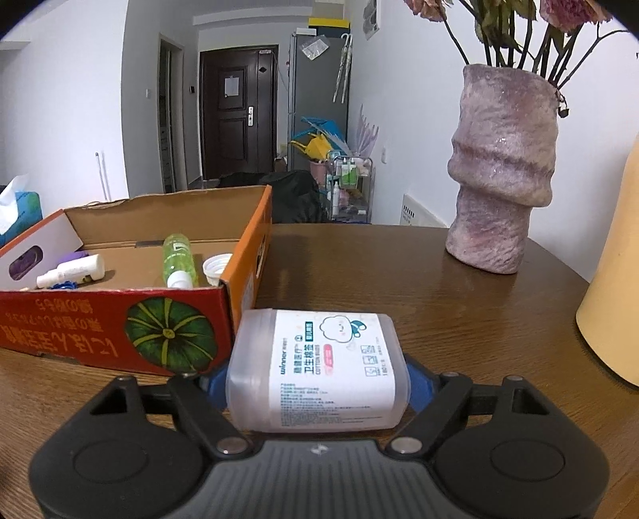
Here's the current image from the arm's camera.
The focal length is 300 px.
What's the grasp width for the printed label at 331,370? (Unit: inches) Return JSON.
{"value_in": 2.0}

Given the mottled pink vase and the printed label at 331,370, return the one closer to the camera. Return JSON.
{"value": "printed label"}

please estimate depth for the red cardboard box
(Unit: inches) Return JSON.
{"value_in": 5.6}

